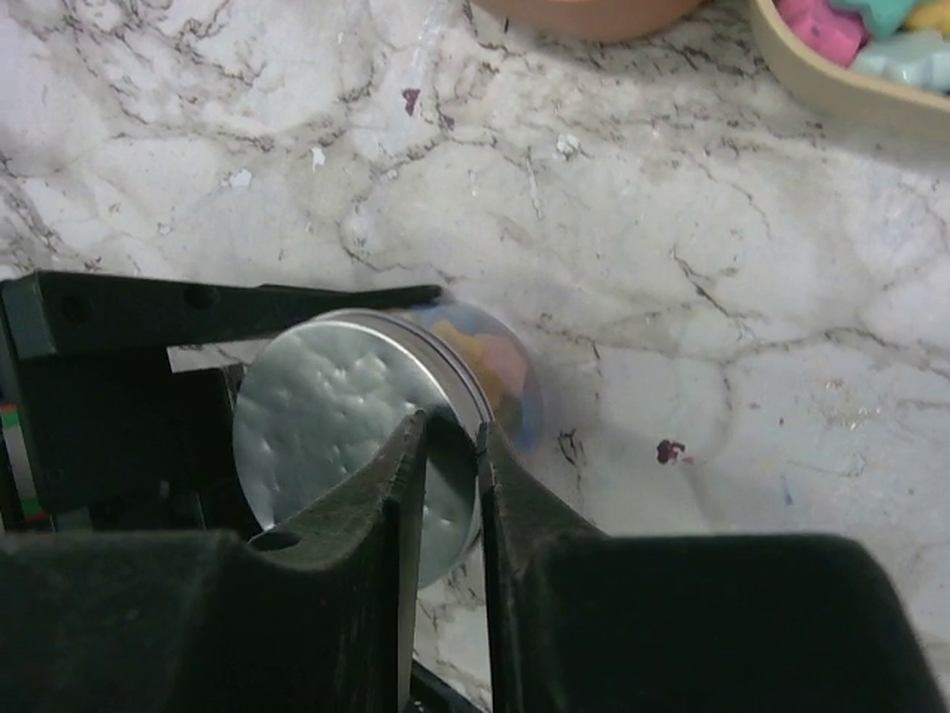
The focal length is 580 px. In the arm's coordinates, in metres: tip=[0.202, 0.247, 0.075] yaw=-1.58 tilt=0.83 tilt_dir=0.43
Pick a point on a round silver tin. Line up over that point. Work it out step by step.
Round silver tin: at (331, 386)
Going straight down, the gripper lands at: (502, 412)
Gap right in the image ≈ -0.036 m
Gap up in the image ≈ 0.011 m
Image right, in the arm's axes = (cos(yaw), sin(yaw)) = (cos(-1.58), sin(-1.58)) = (-0.009, -1.000)
Image up, in the arm's axes = (-sin(yaw), cos(yaw)) = (1.000, -0.009)
Move = gap right × image right + gap up × image up = -0.036 × (-0.009, -1.000) + 0.011 × (1.000, -0.009) = (0.011, 0.036) m
Goal = tip + move = (0.202, 0.247) + (0.011, 0.036) = (0.213, 0.283) m
Distance to move = √(0.011² + 0.036²) = 0.038 m
Lined up before the move (within 0.02 m)? 0.038 ≥ 0.02, so no
